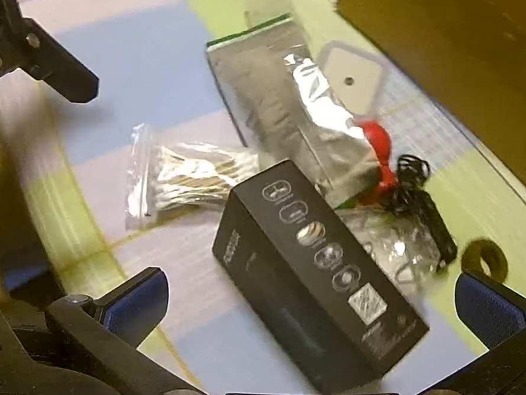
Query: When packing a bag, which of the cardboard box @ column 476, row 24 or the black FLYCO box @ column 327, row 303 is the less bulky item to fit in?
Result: the black FLYCO box
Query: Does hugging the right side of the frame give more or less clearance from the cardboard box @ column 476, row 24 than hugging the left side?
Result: less
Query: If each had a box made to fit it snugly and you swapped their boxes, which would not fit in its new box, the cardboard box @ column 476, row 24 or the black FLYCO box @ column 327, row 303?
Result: the cardboard box
